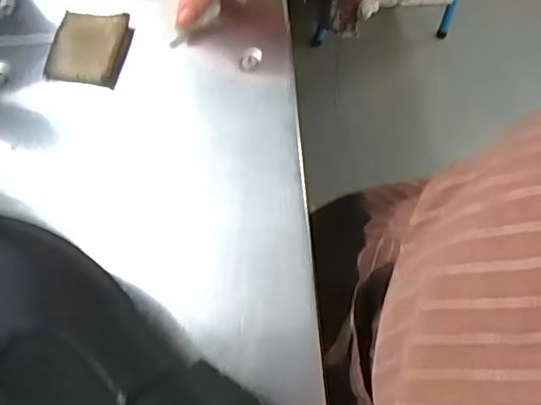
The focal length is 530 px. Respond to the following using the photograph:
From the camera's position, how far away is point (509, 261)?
175mm

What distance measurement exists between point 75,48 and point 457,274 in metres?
0.31

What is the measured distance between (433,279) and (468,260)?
17 millimetres

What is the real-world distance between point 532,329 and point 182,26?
312 mm

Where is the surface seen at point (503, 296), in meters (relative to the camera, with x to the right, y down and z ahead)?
(0.076, 0.031, 0.175)

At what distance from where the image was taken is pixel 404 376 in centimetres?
19.9

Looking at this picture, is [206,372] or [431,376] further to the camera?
[206,372]

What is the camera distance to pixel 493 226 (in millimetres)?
183

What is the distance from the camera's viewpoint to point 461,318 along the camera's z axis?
18.7 centimetres

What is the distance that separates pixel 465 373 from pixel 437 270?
3.7cm

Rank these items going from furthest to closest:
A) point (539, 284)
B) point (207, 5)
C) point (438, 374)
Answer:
point (207, 5) > point (438, 374) > point (539, 284)

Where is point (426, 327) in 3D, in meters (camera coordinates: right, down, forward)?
(0.057, 0.046, 0.196)

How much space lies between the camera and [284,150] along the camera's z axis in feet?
1.20

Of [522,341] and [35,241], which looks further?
[35,241]

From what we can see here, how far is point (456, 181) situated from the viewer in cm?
24.4

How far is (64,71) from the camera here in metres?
0.38

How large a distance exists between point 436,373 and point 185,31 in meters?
0.30

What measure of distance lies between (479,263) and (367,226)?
289mm

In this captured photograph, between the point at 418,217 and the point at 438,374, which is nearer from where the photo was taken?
the point at 438,374

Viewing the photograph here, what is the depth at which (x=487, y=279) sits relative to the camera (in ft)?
0.59

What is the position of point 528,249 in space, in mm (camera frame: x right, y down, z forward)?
(82, 15, 171)

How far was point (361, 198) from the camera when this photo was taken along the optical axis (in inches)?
19.92

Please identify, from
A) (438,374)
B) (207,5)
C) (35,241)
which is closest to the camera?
(438,374)
